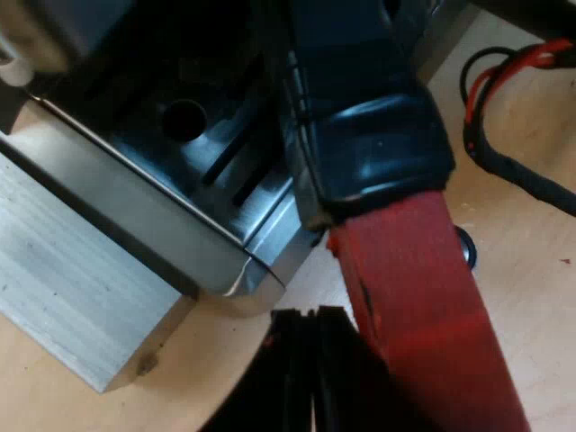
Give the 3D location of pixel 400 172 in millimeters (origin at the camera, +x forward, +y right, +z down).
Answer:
(98, 19, -10)

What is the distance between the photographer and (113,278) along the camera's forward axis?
22.9cm

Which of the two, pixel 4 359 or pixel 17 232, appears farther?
pixel 4 359

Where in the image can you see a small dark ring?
(468, 247)

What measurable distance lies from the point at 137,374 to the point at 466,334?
208 mm

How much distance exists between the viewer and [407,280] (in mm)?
97

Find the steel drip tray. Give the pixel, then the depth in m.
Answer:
[135,207], 0.232 m

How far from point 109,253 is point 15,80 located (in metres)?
0.07

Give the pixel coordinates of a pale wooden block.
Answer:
[63,306]

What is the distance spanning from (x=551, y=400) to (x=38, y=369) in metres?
0.26

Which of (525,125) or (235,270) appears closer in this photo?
(235,270)

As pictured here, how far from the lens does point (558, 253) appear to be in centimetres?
29.5

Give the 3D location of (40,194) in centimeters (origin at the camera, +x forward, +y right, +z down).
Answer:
(23.3, -10.8, -1.5)

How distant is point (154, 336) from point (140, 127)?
0.09 m

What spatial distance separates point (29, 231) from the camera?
23.0 centimetres

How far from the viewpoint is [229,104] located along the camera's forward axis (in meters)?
0.24

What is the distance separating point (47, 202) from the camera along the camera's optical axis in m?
0.23

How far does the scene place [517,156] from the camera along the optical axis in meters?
0.30

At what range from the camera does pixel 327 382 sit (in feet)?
0.29

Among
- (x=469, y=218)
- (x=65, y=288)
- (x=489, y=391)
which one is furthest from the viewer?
(x=469, y=218)

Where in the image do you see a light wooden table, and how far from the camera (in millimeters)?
[531, 261], 293 millimeters
